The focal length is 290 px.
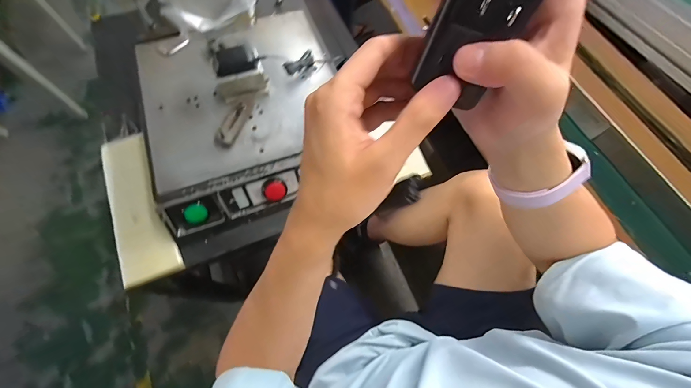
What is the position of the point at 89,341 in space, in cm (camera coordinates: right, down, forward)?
(-93.3, 54.0, 106.7)

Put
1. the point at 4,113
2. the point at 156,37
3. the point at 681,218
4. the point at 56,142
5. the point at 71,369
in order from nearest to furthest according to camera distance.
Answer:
the point at 681,218
the point at 156,37
the point at 71,369
the point at 4,113
the point at 56,142

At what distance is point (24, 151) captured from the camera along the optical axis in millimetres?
1252

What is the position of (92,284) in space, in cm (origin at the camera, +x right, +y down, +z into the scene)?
(-92.2, 32.9, 106.8)

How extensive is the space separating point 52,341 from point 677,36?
183.7cm

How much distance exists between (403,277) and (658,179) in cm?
84.9

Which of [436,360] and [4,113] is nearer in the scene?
[436,360]

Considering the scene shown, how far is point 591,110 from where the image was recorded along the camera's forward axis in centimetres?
53.8

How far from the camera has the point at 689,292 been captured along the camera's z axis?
23.7cm

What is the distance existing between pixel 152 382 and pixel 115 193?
87.0cm

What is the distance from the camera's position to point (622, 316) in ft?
0.773

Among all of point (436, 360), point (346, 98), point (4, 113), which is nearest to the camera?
point (346, 98)

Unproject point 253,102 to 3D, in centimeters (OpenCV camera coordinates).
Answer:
(-17.1, -16.9, 54.3)

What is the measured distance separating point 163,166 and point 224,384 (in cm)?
37.1

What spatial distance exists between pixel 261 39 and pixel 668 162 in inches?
30.05

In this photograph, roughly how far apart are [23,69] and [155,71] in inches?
35.97

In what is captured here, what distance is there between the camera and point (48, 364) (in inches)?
39.04

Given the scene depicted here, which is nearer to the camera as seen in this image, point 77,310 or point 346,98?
point 346,98

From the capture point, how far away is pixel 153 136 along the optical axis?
1.655 ft

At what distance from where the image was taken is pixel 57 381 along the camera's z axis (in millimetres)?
984

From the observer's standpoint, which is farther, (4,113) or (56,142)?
(56,142)

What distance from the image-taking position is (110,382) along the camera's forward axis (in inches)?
41.40

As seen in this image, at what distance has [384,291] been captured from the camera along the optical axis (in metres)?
1.122
